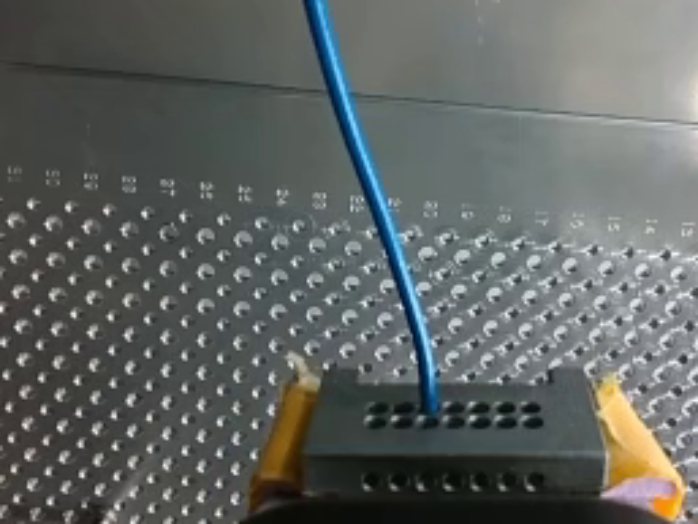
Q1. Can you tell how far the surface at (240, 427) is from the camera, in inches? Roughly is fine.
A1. 19 in.

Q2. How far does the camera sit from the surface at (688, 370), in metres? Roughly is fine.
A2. Roughly 0.45 m.

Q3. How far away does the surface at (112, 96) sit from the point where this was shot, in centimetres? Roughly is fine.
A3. Looks like 44 cm.

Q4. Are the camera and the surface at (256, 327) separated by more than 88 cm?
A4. No

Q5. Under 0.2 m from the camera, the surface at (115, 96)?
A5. No

